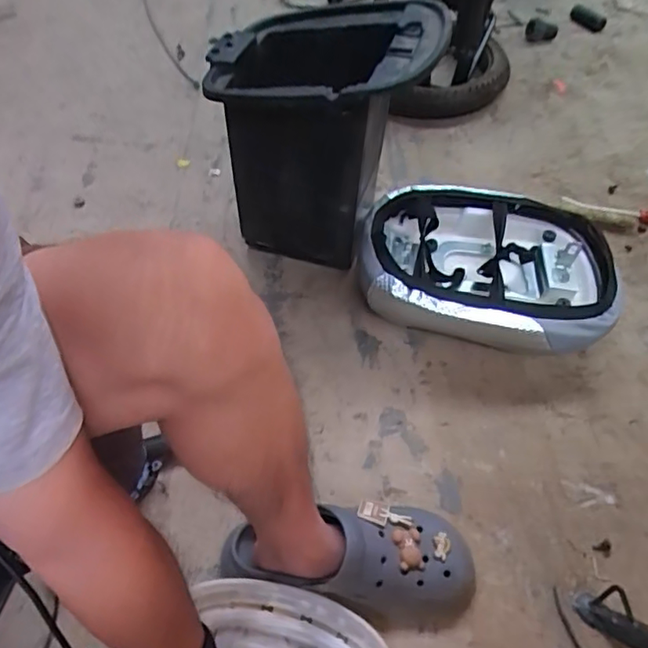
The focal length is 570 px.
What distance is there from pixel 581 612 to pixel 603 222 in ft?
2.09

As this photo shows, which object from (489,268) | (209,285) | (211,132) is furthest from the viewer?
(211,132)

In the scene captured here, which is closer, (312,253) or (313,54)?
(313,54)

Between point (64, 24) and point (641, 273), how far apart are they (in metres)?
1.28

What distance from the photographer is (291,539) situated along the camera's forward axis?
1.794ft

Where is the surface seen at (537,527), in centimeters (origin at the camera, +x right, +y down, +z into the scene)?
(25.4, 24.2, 68.4)

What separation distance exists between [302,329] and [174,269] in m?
0.52

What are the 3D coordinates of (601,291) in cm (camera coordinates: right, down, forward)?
(38.6, -4.5, 80.0)

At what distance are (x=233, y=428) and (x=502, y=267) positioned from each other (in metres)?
0.55

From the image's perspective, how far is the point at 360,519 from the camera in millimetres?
618

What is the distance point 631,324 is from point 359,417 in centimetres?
43.8

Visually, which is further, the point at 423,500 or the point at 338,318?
the point at 338,318

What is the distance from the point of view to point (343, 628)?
1.966 feet

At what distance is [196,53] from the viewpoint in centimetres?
120.2

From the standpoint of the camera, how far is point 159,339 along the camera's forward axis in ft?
1.01

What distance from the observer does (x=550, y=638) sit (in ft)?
2.02

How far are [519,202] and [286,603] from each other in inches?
25.20

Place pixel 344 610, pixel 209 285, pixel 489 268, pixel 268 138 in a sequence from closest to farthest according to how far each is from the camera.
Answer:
pixel 209 285
pixel 344 610
pixel 268 138
pixel 489 268

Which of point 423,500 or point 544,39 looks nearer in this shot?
point 423,500

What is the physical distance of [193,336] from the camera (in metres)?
0.31

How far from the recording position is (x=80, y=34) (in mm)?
1251

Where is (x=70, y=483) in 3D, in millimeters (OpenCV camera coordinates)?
(-149, 93, 336)

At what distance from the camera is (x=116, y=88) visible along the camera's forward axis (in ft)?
3.86
